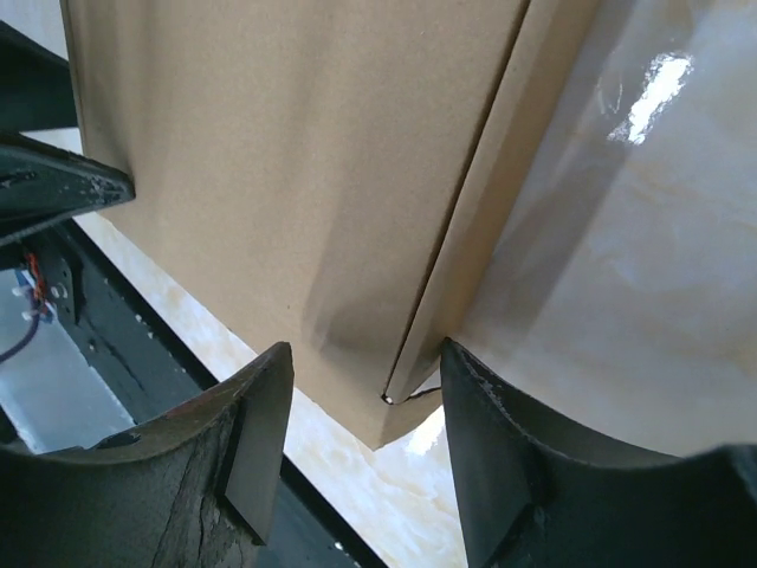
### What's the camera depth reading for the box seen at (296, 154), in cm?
13.5 cm

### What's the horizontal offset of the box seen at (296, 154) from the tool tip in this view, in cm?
2.0 cm left

